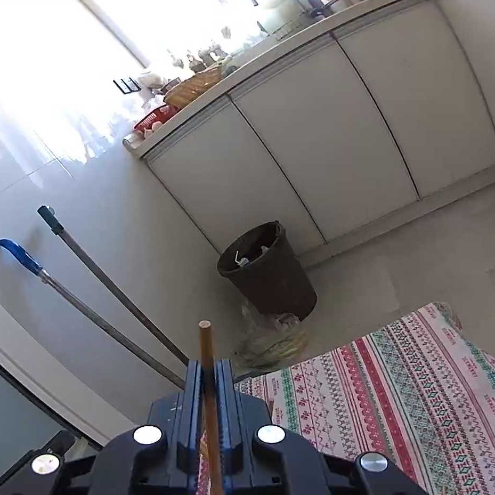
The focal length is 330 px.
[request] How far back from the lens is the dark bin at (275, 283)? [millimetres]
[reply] 1021 millimetres
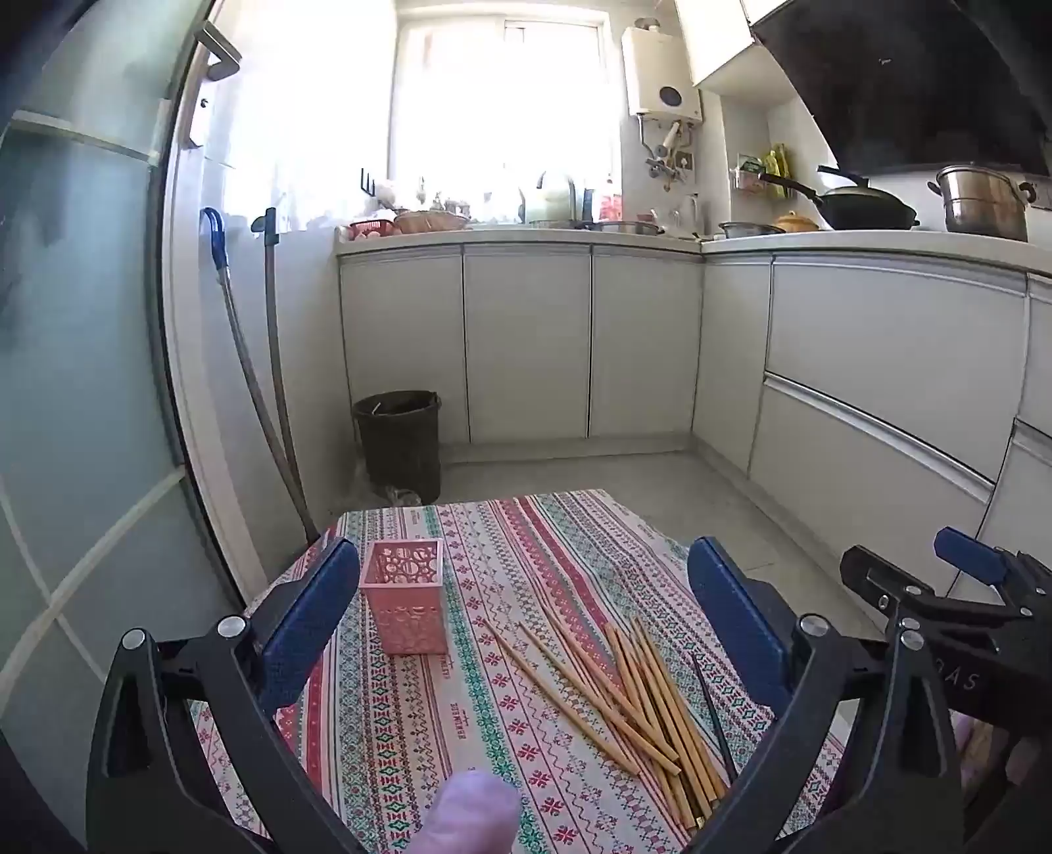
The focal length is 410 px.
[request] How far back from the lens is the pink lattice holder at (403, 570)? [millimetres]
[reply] 401 millimetres
